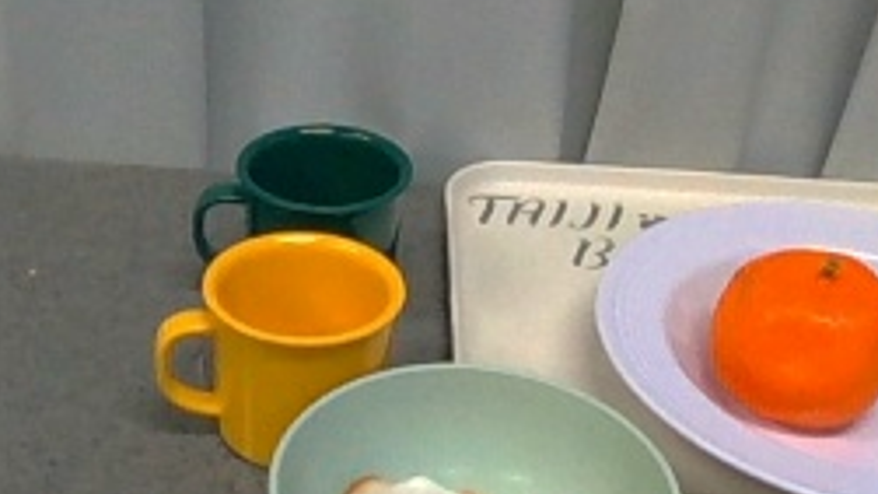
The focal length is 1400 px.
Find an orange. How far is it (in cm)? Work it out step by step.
Position in the image: (802, 320)
Endpoints: (804, 250), (804, 429)
Span in the image = 429 - 250 = 179 px
Actual span ≈ 7.3 cm
Depth = focal length * actual span / span in the image = 1400 * 7.3 / 179 = 57.1 cm
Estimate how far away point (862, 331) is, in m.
0.544
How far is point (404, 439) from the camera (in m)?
0.504
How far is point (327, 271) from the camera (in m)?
0.554
